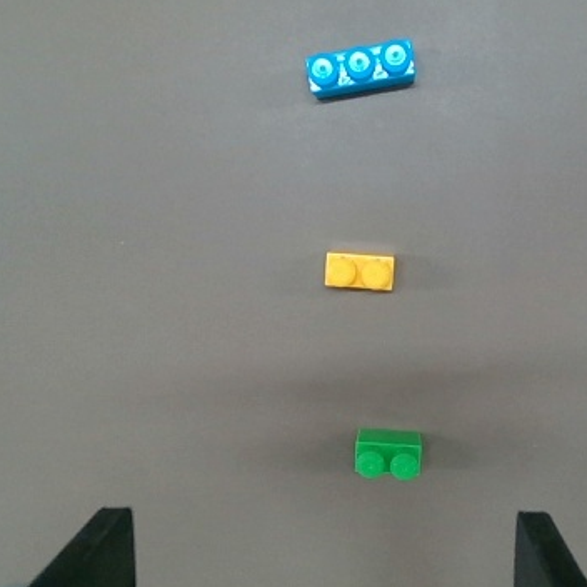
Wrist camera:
Do you think the green two-stud brick at 391,452 is too wide for the gripper fingers if they open to 6 centimeters? Return a boolean.
Answer:
false
what's the camera-frame offset from the blue three-stud brick at 362,67 to the green two-stud brick at 391,452 (left/right, up/down, forward/back)?
Answer:
right: 2.7 centimeters, down: 35.1 centimeters, forward: 5.3 centimeters
